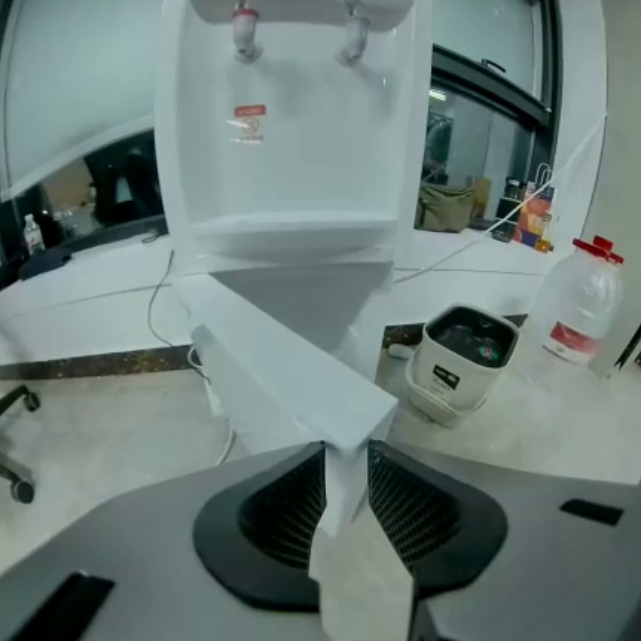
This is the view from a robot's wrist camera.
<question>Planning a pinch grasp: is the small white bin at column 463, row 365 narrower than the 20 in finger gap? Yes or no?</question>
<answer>Yes.</answer>
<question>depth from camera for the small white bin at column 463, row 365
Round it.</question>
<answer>Roughly 42 cm.</answer>
